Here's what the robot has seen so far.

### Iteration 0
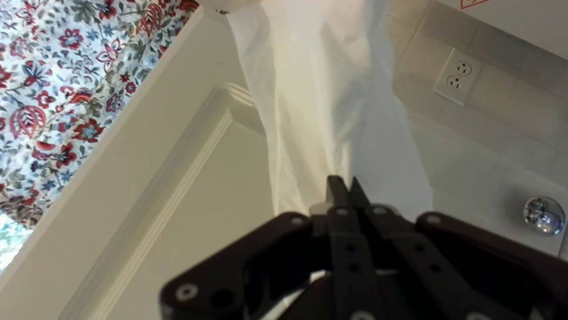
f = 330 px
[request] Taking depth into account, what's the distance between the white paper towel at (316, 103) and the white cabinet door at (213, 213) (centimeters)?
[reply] 14.1

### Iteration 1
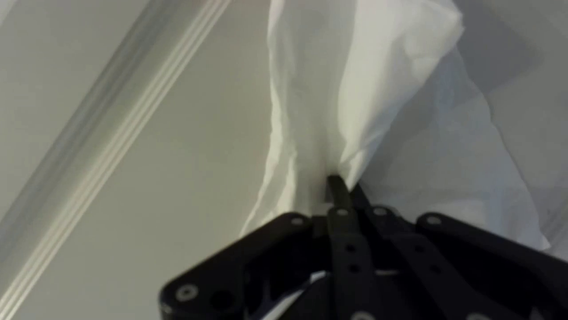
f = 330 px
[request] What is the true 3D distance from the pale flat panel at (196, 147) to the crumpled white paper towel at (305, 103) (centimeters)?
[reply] 6.1
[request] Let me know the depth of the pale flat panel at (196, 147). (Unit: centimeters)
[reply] 16.8
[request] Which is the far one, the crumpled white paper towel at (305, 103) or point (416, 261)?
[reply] crumpled white paper towel at (305, 103)
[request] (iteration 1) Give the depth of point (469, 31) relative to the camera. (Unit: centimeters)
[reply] 16.9
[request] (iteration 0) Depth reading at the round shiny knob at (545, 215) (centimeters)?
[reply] 25.6

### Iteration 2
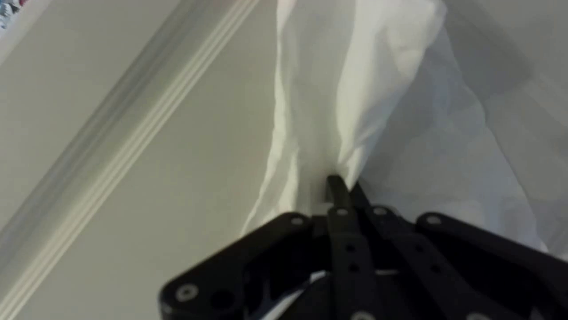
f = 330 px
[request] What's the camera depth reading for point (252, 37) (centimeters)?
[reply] 17.0
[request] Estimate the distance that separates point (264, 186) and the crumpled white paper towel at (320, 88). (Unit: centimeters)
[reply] 5.9

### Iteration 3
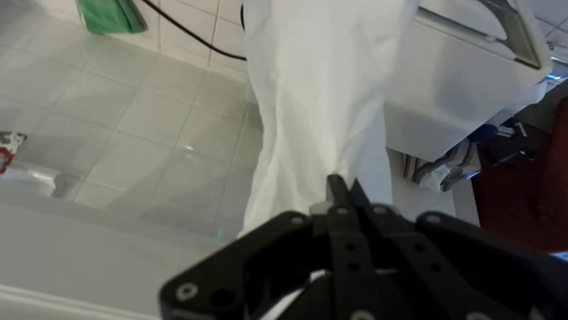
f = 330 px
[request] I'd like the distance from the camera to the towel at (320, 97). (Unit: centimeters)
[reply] 16.7
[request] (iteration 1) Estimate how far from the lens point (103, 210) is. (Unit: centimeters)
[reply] 16.8
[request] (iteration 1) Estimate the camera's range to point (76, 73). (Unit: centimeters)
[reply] 15.5
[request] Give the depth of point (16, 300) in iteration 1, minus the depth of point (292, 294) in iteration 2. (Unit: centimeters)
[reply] 5.5
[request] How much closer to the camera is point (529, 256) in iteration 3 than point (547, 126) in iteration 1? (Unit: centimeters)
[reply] 8.3
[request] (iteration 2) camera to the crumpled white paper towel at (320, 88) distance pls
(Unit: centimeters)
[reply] 16.6
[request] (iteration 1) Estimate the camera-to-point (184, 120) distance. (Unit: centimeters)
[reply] 16.5
